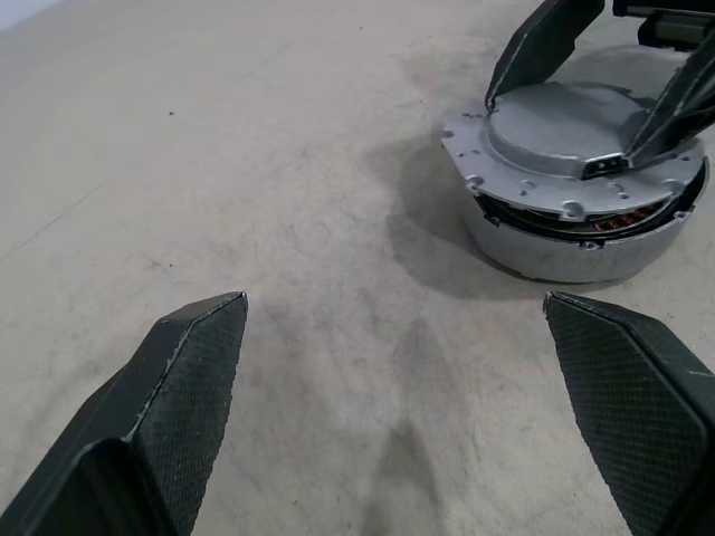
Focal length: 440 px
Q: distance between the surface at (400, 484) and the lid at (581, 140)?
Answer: 13.5 cm
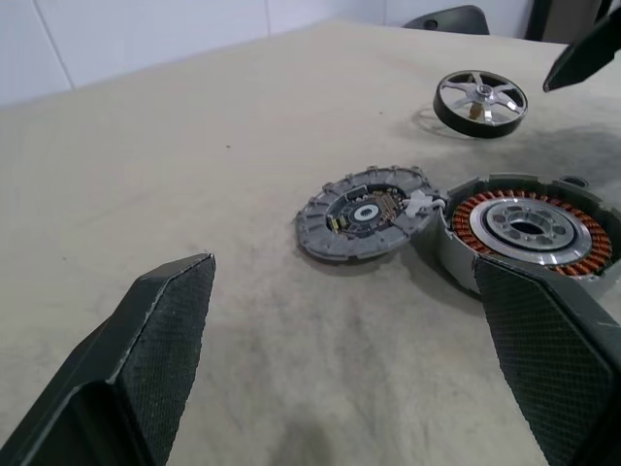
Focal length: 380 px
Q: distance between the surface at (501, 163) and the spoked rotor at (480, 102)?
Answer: 7.0 cm
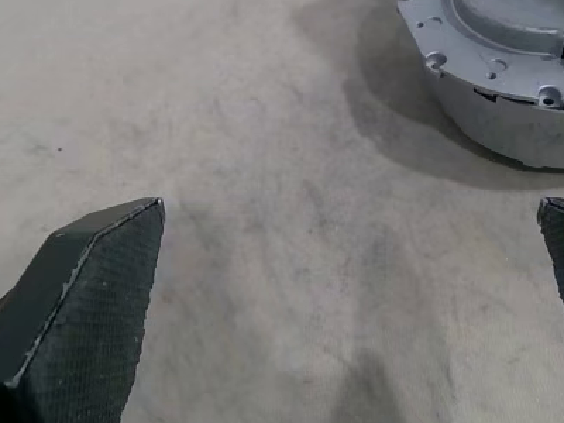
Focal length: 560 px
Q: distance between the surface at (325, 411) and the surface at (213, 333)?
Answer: 4.0 cm
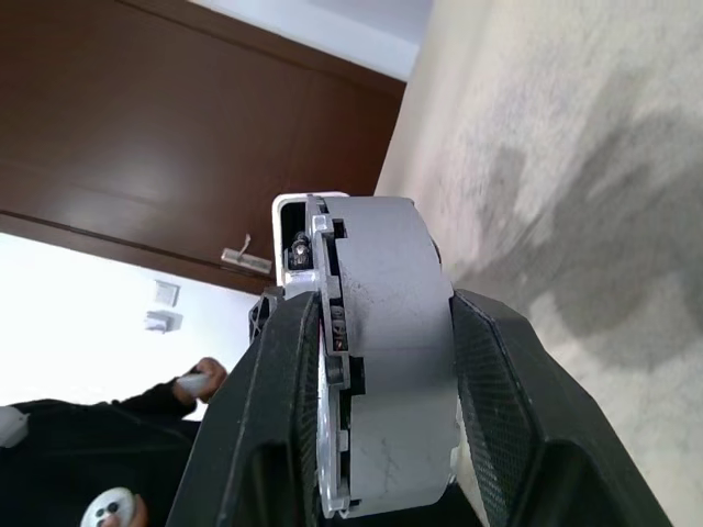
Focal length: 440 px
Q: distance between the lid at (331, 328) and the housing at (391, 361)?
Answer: 1.5 cm
